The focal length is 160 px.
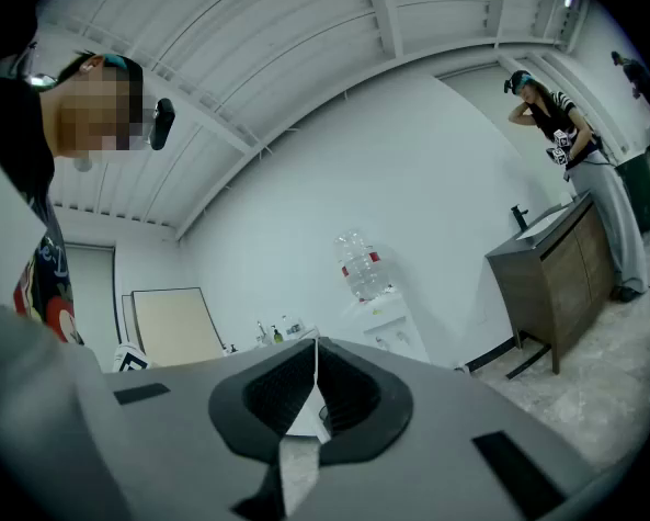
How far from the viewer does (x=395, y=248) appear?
1144 mm

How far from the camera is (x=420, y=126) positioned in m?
1.076

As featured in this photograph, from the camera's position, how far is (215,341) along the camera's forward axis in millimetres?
1789

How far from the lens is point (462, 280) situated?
95.8 centimetres

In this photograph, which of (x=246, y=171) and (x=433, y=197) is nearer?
(x=433, y=197)

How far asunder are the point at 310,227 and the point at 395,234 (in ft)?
2.284

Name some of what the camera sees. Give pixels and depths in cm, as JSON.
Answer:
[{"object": "dispenser", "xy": [389, 331], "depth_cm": 83.7}]

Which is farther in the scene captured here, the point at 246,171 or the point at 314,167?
the point at 246,171

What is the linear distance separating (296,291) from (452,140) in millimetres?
1846

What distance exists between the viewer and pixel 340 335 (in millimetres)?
1260

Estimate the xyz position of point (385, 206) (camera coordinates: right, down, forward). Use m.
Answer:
(0.459, -0.404, 1.183)

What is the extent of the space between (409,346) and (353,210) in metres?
1.016

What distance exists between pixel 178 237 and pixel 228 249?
4.295 feet

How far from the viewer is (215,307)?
6.174 feet

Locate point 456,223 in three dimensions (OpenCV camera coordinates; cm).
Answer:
(92.9, -25.4, 98.4)

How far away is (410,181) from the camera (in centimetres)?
111.4

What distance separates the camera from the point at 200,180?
1.717m

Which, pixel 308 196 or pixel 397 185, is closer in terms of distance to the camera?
pixel 397 185
